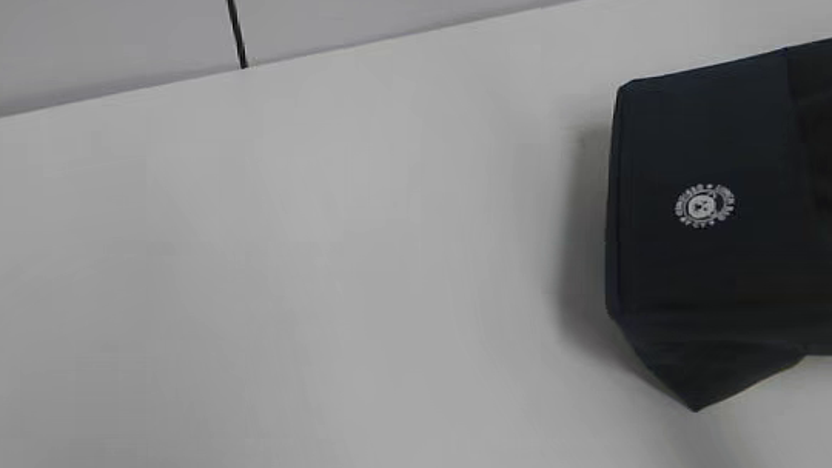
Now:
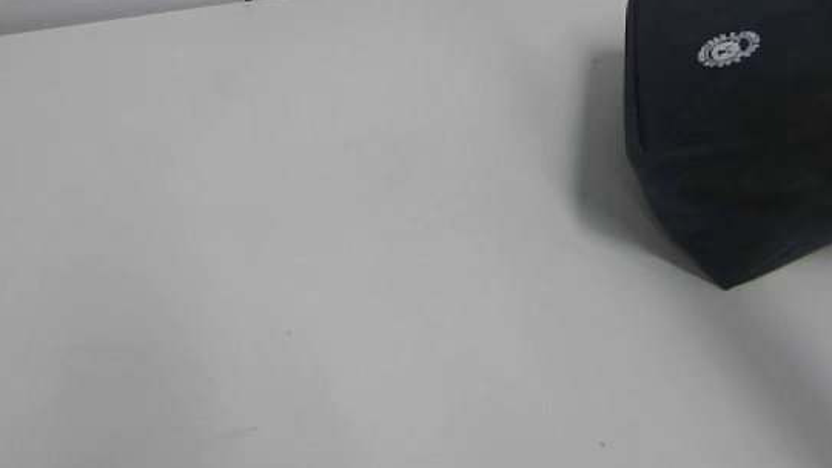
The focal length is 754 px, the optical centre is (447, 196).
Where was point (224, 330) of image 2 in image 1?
[252, 451]
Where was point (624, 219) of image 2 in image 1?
[598, 336]
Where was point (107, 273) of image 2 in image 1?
[151, 394]
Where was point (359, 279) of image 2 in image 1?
[366, 400]
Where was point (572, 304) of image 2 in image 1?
[549, 424]
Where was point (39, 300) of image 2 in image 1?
[95, 423]
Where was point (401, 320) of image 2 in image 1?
[402, 442]
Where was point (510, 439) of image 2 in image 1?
out of view
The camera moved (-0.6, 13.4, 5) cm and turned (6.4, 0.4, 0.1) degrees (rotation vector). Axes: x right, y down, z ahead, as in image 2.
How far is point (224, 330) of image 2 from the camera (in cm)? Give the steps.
In image 1: (252, 451)
Lens distortion: small
Without the rotation = (252, 451) rotated by (-6.4, -0.4, -0.1) degrees = (238, 550)
Shift in y = 550 - 330 = 220 px
Pixels from centre = 550 - 196 = 354 px
Depth = (focal length · move down - pixels from centre · move ahead) / shift = (754 · 13.4 - 354 · 5) / 220 = (10103.6 - 1770) / 220 = 8333.6 / 220 = 37.9 cm
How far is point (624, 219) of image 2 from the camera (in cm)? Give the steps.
In image 1: (598, 336)
Lens distortion: small
Without the rotation = (598, 336) rotated by (-6.4, -0.4, -0.1) degrees = (597, 425)
Shift in y = 425 - 219 = 206 px
Pixels from centre = 425 - 196 = 229 px
Depth = (focal length · move down - pixels from centre · move ahead) / shift = (754 · 13.4 - 229 · 5) / 206 = (10103.6 - 1145) / 206 = 8958.6 / 206 = 43.5 cm
